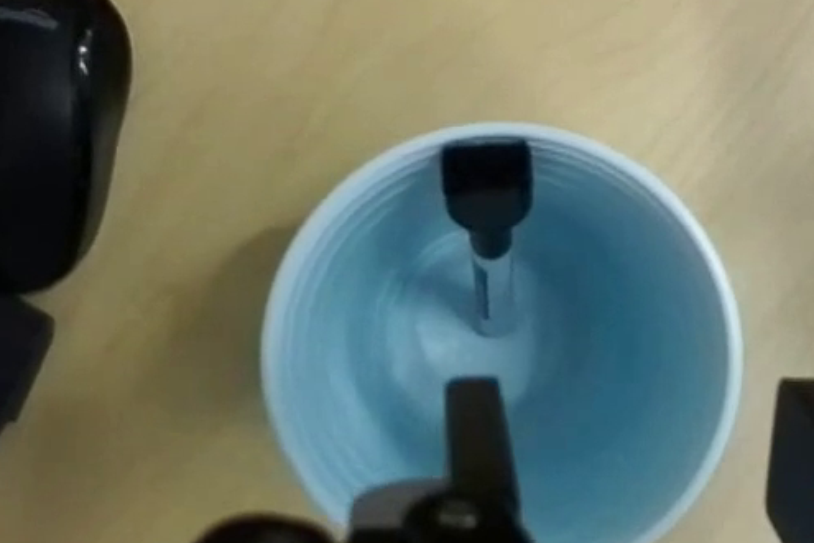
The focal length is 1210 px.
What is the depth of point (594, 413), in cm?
32.4
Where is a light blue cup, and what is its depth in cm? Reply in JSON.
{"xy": [614, 364], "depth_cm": 32.4}
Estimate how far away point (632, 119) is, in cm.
35.9
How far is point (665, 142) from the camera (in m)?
0.36
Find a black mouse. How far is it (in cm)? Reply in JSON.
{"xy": [15, 106], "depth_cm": 33.8}
